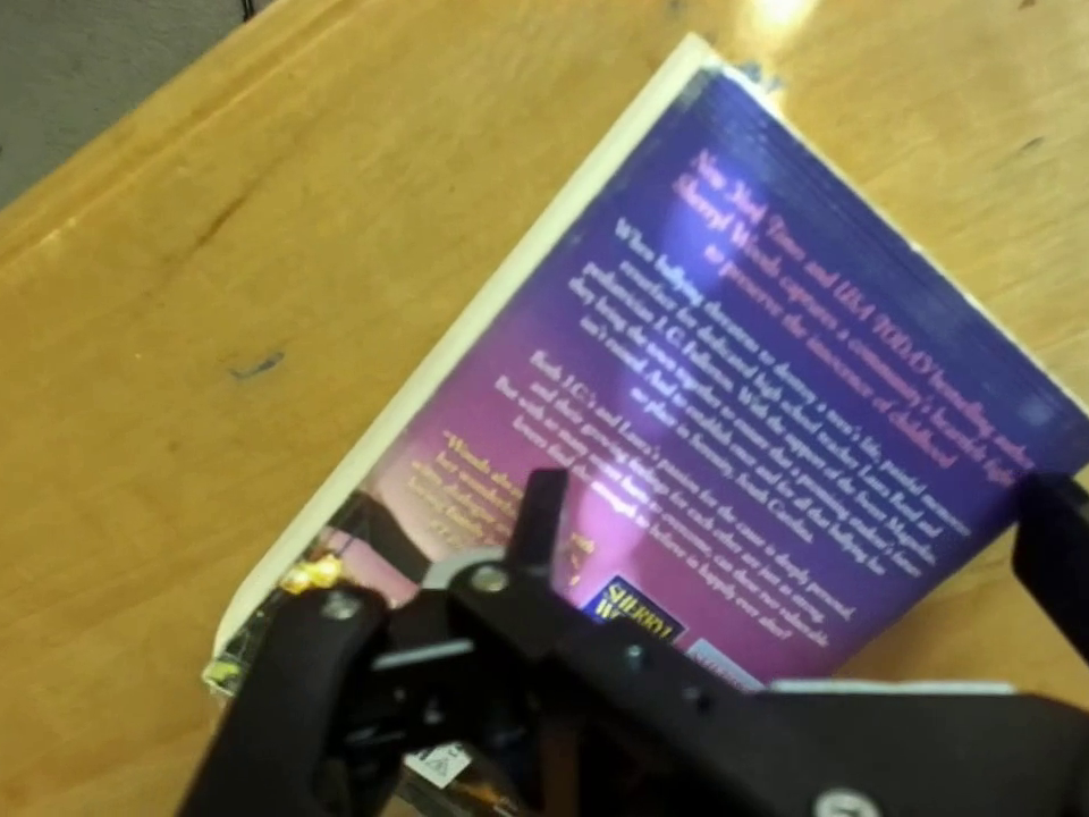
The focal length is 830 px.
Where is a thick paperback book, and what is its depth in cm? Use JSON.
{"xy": [740, 375], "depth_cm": 15.3}
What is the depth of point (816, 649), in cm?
17.4
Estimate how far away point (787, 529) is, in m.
0.164
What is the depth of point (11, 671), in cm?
23.7
